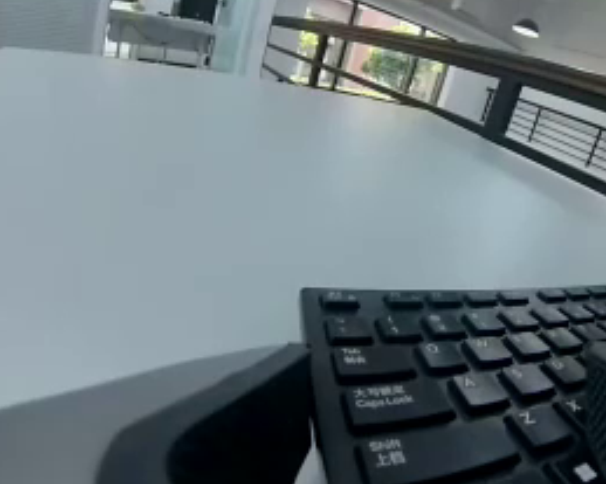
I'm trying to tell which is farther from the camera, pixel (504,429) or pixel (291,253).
pixel (291,253)
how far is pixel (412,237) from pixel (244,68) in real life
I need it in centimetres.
246.4
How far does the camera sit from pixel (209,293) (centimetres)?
18.6
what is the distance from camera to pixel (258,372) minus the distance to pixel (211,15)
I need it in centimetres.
-333.8
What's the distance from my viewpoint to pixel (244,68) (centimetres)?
237.3
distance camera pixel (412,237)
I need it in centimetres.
26.0
